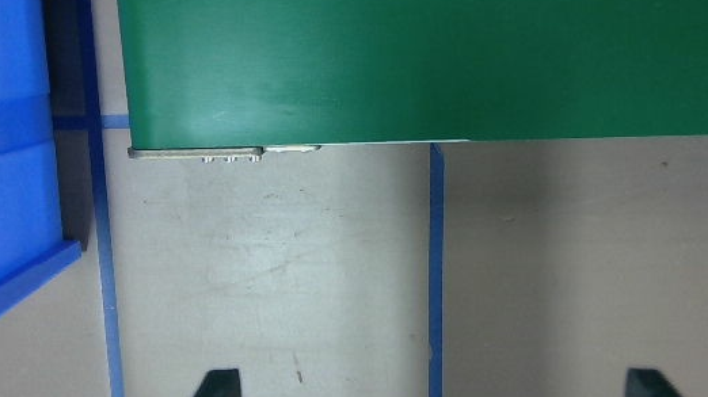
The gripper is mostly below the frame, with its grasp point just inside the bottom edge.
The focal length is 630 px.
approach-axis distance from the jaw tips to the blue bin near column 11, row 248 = 8.7 in.
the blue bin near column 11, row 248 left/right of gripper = Left.
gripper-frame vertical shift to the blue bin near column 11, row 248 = 1.0 in down.
